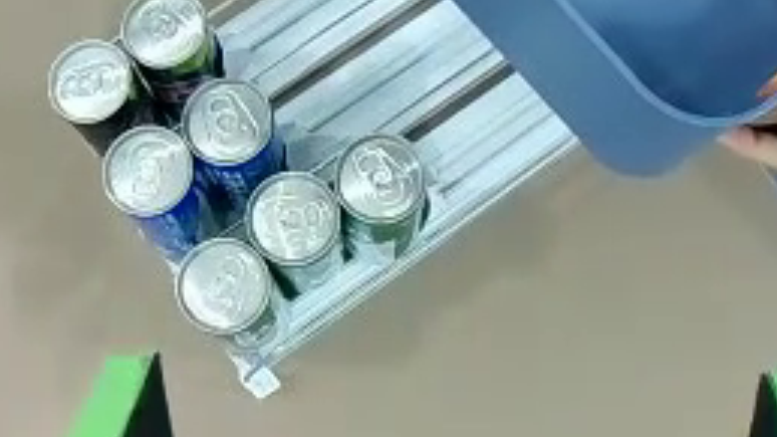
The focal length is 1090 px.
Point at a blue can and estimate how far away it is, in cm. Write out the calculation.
Location: (152, 188)
Opposite edges: (133, 215), (191, 158)
Span in pixels = √((191 − 133)² + (215 − 158)²) = 81 px
Actual span ≈ 4.6 cm
Distance from the camera = focal length × actual span / span in pixels = 1090 × 4.6 / 81 = 61.9 cm
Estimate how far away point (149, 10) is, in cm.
63.8
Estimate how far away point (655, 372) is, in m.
0.703
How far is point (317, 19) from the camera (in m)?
0.768
